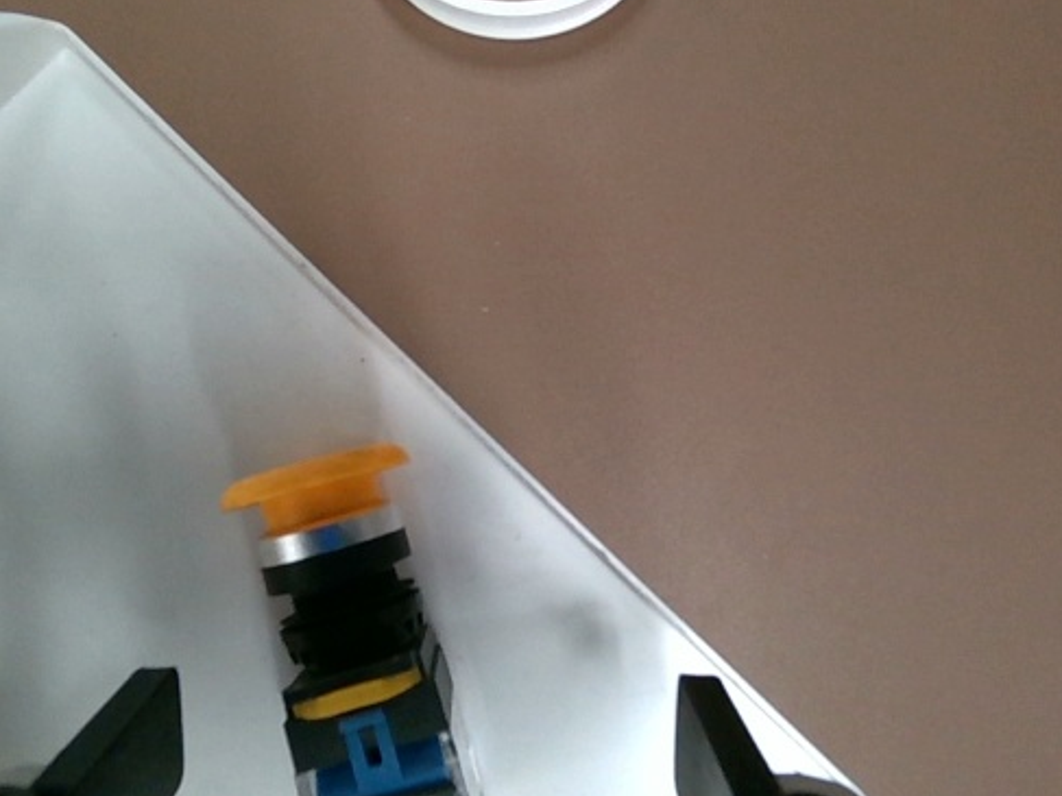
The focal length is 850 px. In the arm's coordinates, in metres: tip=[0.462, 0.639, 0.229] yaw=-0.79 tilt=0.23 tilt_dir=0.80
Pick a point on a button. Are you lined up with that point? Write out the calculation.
Button: at (352, 668)
Where the gripper would land: (436, 694)
Error right in the picture ≈ -0.015 m
Error up in the picture ≈ 0.008 m
Picture right, in the arm's axes = (cos(yaw), sin(yaw)) = (cos(-0.79), sin(-0.79)) = (0.704, -0.710)
Picture up, in the arm's axes = (-sin(yaw), cos(yaw)) = (0.710, 0.704)
Move = error right × picture right + error up × picture up = -0.015 × (0.704, -0.710) + 0.008 × (0.710, 0.704) = (-0.005, 0.016) m
New position = tip + move = (0.462, 0.639) + (-0.005, 0.016) = (0.457, 0.655) m
Length of the move = √((-0.005)² + 0.016²) = 0.017 m
Lined up (within 0.02 m)? 0.017 < 0.02, so yes
